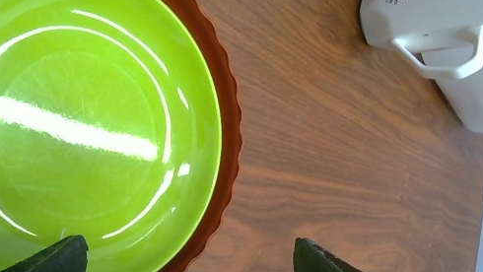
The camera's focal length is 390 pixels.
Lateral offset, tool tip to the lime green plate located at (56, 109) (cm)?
Just about 6 centimetres left.
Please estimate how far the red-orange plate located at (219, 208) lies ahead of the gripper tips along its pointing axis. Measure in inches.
2 inches ahead.
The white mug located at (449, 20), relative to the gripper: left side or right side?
I'd say right.
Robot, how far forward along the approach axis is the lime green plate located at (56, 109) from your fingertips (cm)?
It's 6 centimetres.
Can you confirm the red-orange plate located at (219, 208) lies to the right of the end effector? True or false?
true
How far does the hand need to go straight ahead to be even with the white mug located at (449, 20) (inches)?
Approximately 8 inches.
